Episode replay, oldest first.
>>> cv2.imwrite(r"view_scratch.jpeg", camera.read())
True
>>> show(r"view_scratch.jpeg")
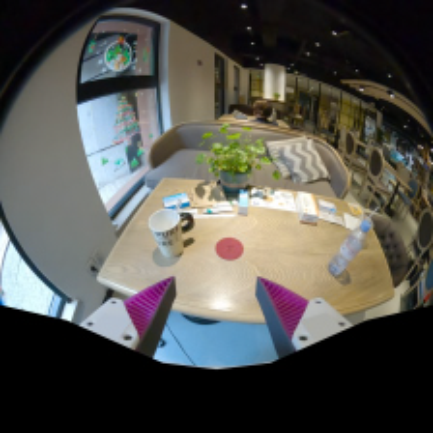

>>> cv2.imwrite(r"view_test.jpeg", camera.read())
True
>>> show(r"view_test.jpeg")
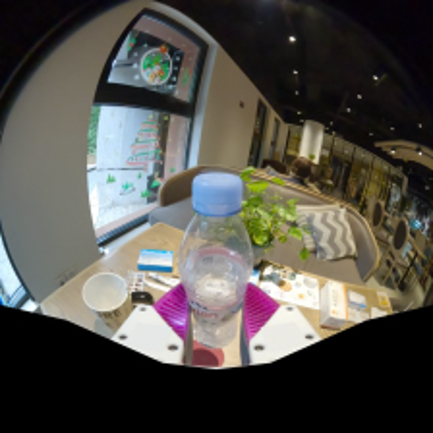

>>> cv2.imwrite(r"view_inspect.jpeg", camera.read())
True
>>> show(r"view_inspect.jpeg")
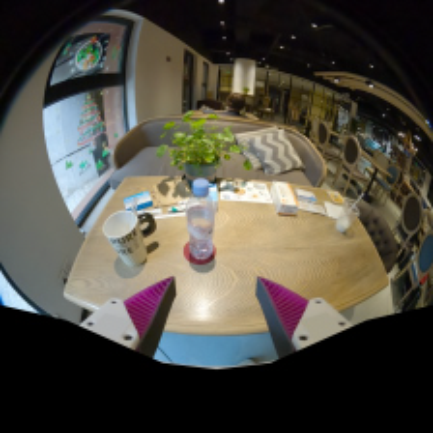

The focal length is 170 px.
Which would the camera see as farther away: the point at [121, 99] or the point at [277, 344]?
point at [121, 99]
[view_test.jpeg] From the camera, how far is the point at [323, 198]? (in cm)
124.5
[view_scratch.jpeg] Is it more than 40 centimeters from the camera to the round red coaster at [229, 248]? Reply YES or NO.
YES
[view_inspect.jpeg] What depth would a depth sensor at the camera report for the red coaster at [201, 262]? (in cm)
43.0
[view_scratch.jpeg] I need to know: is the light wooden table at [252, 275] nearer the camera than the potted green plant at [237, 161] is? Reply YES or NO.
YES
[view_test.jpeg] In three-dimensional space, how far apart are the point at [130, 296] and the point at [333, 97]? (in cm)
440.6
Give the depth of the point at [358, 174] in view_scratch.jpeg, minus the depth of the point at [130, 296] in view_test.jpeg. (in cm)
256.1
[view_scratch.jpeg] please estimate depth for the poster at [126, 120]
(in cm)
115.8
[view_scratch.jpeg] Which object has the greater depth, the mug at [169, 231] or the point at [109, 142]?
point at [109, 142]
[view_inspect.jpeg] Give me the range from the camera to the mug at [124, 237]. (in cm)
31.9
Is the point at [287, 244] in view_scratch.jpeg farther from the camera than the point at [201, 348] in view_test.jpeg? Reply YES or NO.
YES
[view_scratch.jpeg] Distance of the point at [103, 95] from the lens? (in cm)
75.4
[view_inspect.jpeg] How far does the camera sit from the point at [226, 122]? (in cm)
142.5
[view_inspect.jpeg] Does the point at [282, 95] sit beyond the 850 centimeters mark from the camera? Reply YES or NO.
NO
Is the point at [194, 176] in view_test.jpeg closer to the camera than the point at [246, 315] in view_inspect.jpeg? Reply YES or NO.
NO
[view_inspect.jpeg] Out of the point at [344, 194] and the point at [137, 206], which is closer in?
point at [137, 206]
